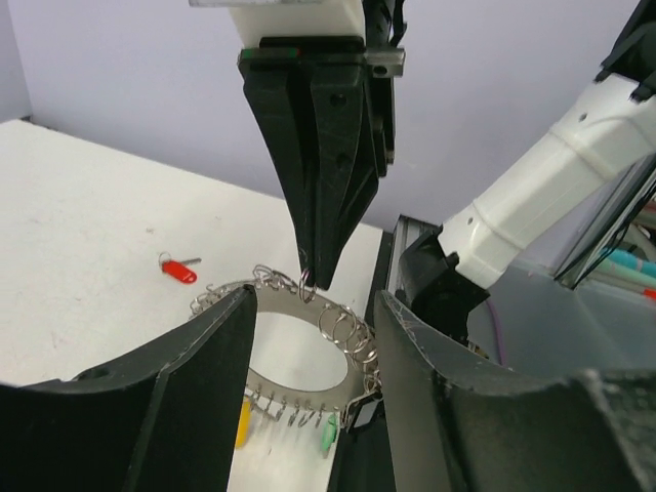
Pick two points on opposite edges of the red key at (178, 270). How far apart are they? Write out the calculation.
Real size: about 4.7 cm
Opposite edges: (164, 262), (195, 281)
Size in the image = sqrt((195 - 164)^2 + (281 - 262)^2) = 36 px
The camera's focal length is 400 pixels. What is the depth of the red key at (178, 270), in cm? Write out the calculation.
Depth = focal length * real size / size in the image = 400 * 4.7 / 36 = 52.2 cm
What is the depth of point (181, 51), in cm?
65.1
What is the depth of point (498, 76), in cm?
57.0
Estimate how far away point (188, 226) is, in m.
0.582
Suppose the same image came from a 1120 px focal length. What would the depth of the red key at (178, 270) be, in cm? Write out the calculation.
Depth = focal length * real size / size in the image = 1120 * 4.7 / 36 = 146.2 cm
